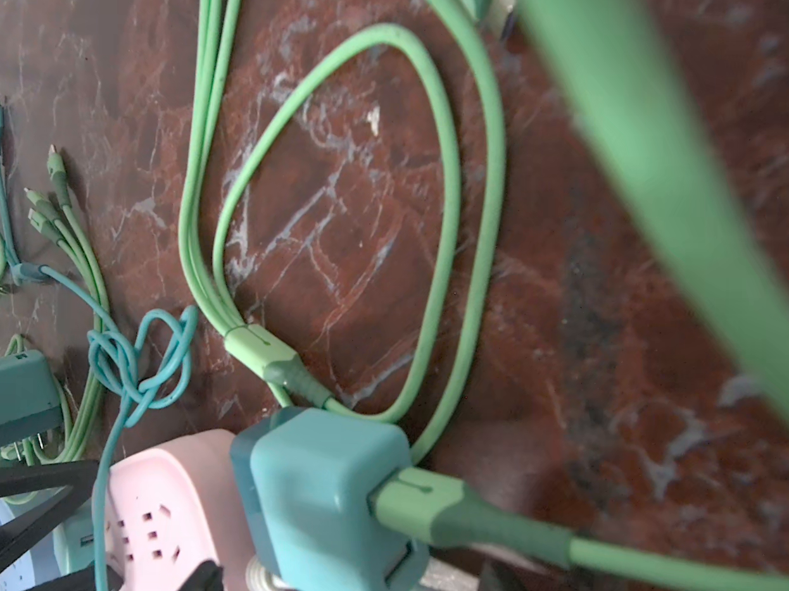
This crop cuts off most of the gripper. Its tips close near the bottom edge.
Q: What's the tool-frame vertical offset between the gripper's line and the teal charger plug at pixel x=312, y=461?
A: 0.020 meters up
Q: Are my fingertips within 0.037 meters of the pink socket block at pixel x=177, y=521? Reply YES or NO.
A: NO
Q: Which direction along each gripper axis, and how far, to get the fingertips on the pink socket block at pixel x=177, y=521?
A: 0.054 meters left; 0.029 meters down; 0.040 meters forward
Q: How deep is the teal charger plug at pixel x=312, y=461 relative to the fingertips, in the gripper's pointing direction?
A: 0.013 meters
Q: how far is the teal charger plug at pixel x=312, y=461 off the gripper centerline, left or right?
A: 0.006 meters left
